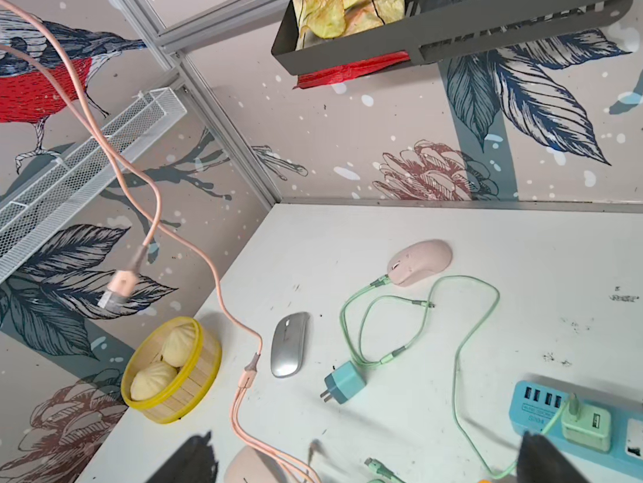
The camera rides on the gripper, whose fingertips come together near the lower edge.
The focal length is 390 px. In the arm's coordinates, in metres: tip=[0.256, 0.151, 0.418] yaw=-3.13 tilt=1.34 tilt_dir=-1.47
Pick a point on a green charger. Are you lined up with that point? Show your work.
Green charger: at (586, 422)
Going straight down, the gripper lands: below the picture
Gap right in the picture ≈ 0.093 m
Gap up in the picture ≈ 0.134 m
Picture right, in the arm's axes = (cos(yaw), sin(yaw)) = (cos(-3.13), sin(-3.13)) = (-1.000, -0.012)
Picture up, in the arm's axes = (-sin(yaw), cos(yaw)) = (0.012, -1.000)
Move = gap right × picture right + gap up × picture up = 0.093 × (-1.000, -0.012) + 0.134 × (0.012, -1.000) = (-0.091, -0.135) m
Target = tip + move = (0.256, 0.151) + (-0.091, -0.135) = (0.165, 0.016) m
Length of the move = √((-0.091)² + (-0.135)²) = 0.163 m
Lined up (within 0.02 m)? 0.163 ≥ 0.02, so no
